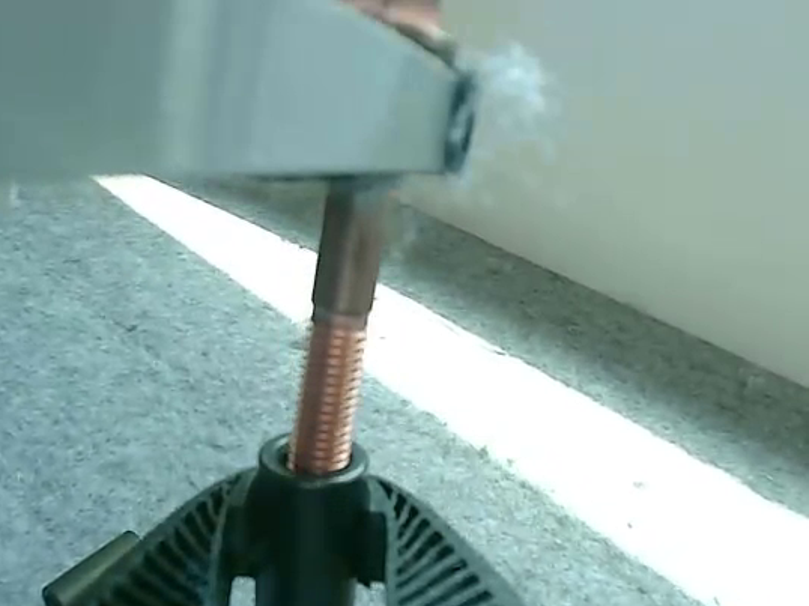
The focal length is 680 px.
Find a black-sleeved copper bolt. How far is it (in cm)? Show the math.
Location: (349, 251)
Edges: (317, 473), (359, 188)
Apparent size = √((359 − 317)² + (473 − 188)²) = 288 px
Actual size ≈ 4.5 cm
Depth = focal length × actual size / apparent size = 680 × 4.5 / 288 = 10.6 cm
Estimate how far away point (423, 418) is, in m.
0.343
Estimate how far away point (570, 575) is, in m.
0.273
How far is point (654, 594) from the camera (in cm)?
27.1
